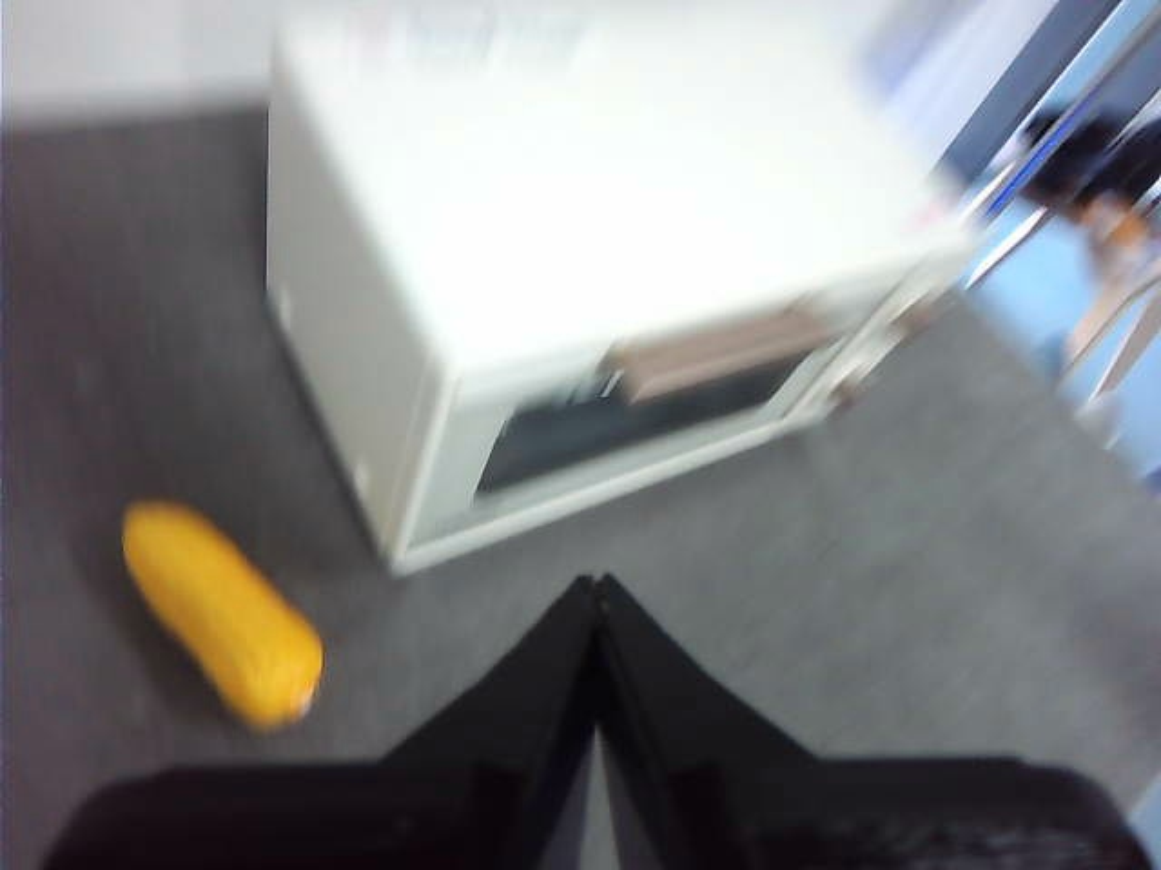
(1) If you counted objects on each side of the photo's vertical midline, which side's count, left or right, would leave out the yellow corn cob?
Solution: right
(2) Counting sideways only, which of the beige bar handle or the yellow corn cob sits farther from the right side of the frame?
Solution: the yellow corn cob
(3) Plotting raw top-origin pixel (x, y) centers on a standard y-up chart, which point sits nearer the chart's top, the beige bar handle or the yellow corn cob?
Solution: the yellow corn cob
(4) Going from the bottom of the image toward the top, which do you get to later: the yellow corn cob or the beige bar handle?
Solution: the beige bar handle
